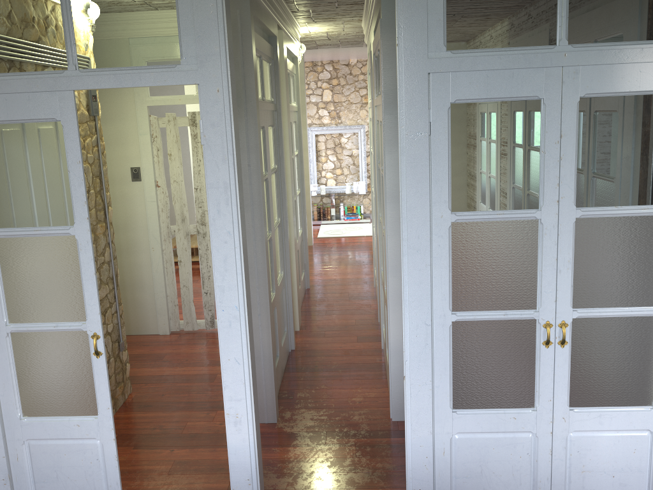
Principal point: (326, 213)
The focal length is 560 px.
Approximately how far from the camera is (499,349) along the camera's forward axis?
7.96ft

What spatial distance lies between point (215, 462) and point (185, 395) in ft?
3.06

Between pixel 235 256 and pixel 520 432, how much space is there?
1.47m

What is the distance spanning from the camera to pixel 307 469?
330 centimetres

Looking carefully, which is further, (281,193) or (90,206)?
(281,193)

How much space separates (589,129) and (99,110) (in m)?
3.17

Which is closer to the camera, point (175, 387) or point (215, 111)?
point (215, 111)

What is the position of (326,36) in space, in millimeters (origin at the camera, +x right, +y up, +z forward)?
(4, 2239, 7158)

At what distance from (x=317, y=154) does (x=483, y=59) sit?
8571 mm

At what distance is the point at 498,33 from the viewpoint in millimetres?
2199

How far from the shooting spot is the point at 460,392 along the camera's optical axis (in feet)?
8.10

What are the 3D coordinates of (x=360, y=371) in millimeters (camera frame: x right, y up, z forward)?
(273, -1263, 4526)

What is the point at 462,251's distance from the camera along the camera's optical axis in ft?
7.74

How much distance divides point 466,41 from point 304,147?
6527mm

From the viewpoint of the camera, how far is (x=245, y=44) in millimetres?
3390

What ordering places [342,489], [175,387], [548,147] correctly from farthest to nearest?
1. [175,387]
2. [342,489]
3. [548,147]

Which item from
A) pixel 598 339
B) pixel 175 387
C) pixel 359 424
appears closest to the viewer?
pixel 598 339

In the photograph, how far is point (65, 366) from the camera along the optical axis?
2.53 meters

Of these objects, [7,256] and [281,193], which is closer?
[7,256]

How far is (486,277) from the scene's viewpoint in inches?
93.5

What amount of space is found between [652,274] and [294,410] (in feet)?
8.30

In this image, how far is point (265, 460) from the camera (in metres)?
3.41

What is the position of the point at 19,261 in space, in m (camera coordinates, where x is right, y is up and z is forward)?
(-1.34, -0.21, 2.46)
